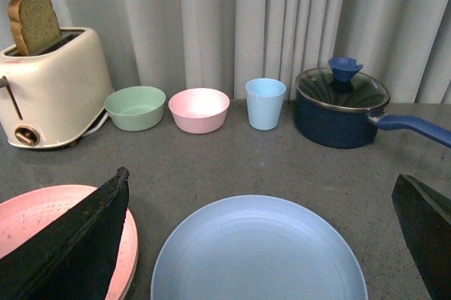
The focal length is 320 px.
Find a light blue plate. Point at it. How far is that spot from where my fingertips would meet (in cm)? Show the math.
Where the fingertips would meet: at (257, 183), depth ≈ 10.0 cm
Light blue plate: at (258, 251), depth ≈ 38.2 cm
Forward = object depth - fingertip depth = 38.2 - 10.0 = 28.2 cm
Right of the fingertips ≈ 2.3 cm
Down from the fingertips ≈ 14.6 cm
Straight-line distance = √(forward² + right² + down²) = √(28.2² + 2.3² + 14.6²) = 31.8 cm
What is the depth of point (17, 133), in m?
0.512
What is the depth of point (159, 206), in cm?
44.6
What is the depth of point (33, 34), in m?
0.536
